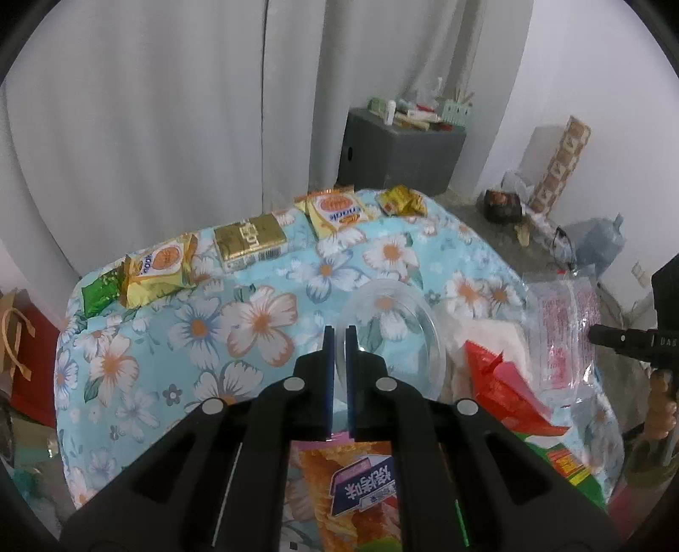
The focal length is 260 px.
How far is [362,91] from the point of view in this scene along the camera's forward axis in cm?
98.0

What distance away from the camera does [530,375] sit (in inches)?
6.43

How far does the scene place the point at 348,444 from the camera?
132 millimetres

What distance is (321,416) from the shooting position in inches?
2.63

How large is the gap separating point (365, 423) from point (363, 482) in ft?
0.28

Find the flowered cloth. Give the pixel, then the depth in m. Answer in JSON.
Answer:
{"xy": [178, 340], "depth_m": 0.186}

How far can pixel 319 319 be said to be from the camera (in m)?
0.22

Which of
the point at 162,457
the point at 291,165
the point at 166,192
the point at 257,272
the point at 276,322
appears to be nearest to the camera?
the point at 162,457

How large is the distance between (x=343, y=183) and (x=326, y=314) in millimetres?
1134

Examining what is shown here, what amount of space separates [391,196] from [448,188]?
4.244 feet

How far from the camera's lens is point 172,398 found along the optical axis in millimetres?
152

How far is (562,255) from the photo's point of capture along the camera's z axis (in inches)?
44.79

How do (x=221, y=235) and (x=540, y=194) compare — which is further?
(x=540, y=194)

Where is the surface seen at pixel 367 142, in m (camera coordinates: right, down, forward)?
(0.111, -0.535, 0.995)

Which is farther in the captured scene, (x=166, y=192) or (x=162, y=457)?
(x=166, y=192)

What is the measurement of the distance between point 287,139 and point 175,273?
0.80 metres

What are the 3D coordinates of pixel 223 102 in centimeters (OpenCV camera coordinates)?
(-36.8, -52.3, 63.2)

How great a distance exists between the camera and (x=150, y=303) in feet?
0.66

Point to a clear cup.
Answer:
[393,336]
